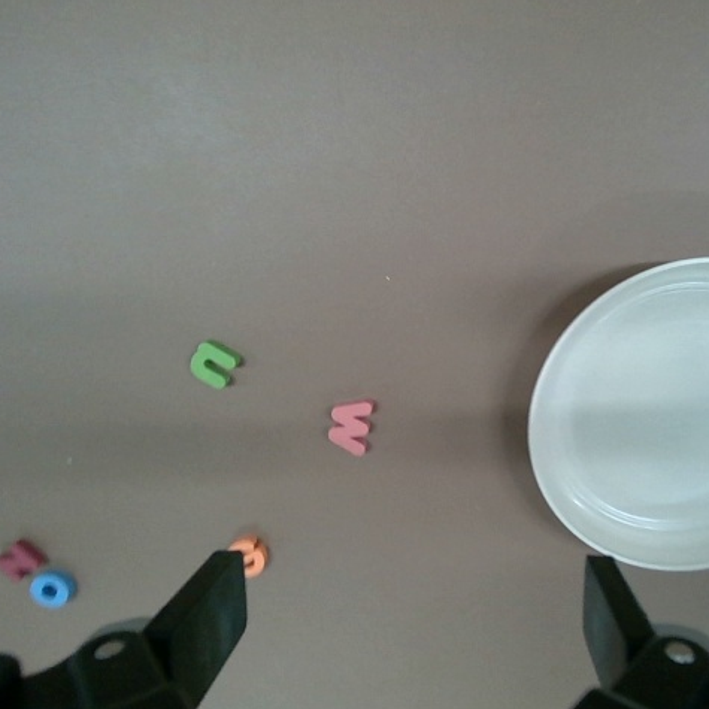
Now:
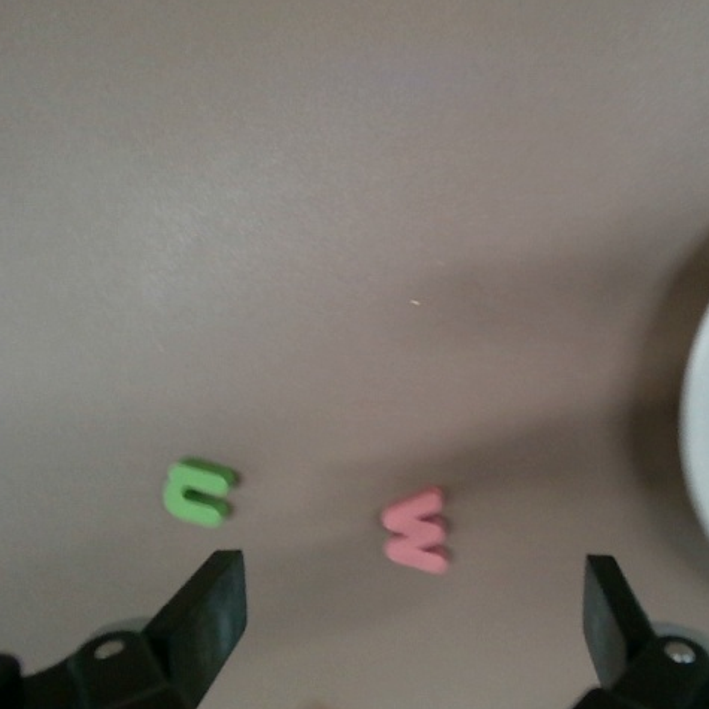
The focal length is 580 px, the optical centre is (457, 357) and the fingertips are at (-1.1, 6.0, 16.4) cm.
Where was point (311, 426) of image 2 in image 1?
[299, 339]
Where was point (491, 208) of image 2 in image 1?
[450, 230]
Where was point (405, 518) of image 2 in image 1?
[346, 415]
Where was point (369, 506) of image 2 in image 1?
[325, 400]
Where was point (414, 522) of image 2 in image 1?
[351, 418]
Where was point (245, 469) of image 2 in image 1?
[249, 356]
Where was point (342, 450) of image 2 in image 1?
[316, 359]
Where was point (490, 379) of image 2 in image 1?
[423, 339]
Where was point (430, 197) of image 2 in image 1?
[413, 212]
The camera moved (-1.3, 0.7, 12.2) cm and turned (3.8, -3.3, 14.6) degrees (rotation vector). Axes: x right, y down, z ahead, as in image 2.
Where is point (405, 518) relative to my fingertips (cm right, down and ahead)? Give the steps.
In image 1: (346, 415)
Lens distortion: small
Corrected for the turn = (346, 415) rotated by (-3.8, 3.3, -14.6) degrees = (402, 475)
Parallax in y = 475 − 518 = -43 px
Pixels from centre = 475 − 357 = 118 px
Depth = (focal length × move down − pixels from centre × move ahead) / parallax = (580 × 0.7 − 118 × 12.2) / (-43) = (406 − 1439.6) / (-43) = -1033.6 / (-43) = 24.0 cm
Right of the camera = (x − centre x) × depth / focal length = (405 − 457) × 24.0 / 580 = -2.2 cm
Down from the camera = (y − centre y) × depth / focal length = (518 − 357) × 24.0 / 580 = 6.7 cm
Offset = (right, down, depth) − fingertips = (-2.2, 6.7, 24.0) − (-1.1, 6.0, 16.4) = (-1.1, 0.7, 7.6) cm
Would closing now pinch that exact spot? no
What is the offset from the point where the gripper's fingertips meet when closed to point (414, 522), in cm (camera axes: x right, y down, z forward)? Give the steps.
In image 1: (351, 418)
Lens distortion: small
Corrected for the turn = (351, 418) rotated by (-3.8, 3.3, -14.6) degrees = (408, 477)
Parallax in y = 477 − 522 = -45 px
Pixels from centre = 477 − 357 = 120 px
Depth = (focal length × move down − pixels from centre × move ahead) / parallax = (580 × 0.7 − 120 × 12.2) / (-45) = (406 − 1464) / (-45) = -1058 / (-45) = 23.5 cm
Right of the camera = (x − centre x) × depth / focal length = (414 − 457) × 23.5 / 580 = -1.7 cm
Down from the camera = (y − centre y) × depth / focal length = (522 − 357) × 23.5 / 580 = 6.7 cm
Offset = (right, down, depth) − fingertips = (-1.7, 6.7, 23.5) − (-1.1, 6.0, 16.4) = (-0.6, 0.7, 7.1) cm
Would closing now pinch that exact spot? no
